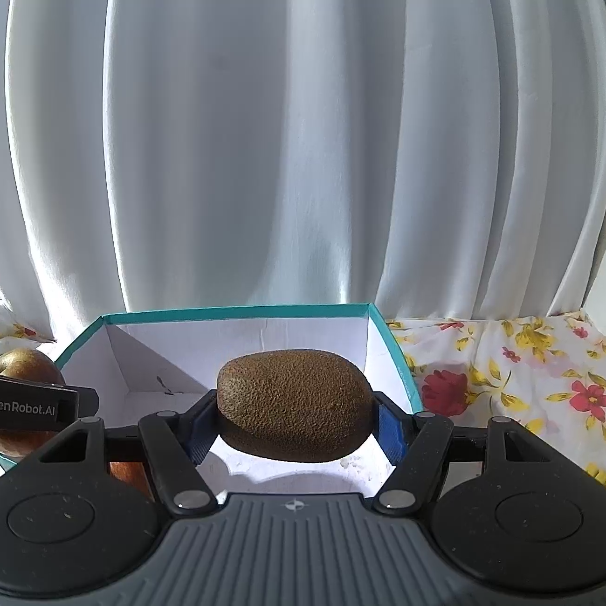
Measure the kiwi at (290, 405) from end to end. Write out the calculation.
True span: about 5.5 cm
Opposite edges: (217, 405), (373, 405)
Span in the image = 373 - 217 = 156 px
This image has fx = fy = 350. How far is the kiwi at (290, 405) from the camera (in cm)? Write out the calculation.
Depth = focal length * true span / span in the image = 350 * 5.5 / 156 = 12.3 cm
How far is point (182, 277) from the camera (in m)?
0.43
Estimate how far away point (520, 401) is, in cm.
31.6
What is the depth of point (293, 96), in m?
0.33
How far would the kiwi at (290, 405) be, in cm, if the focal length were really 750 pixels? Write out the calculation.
Depth = focal length * true span / span in the image = 750 * 5.5 / 156 = 26.4 cm
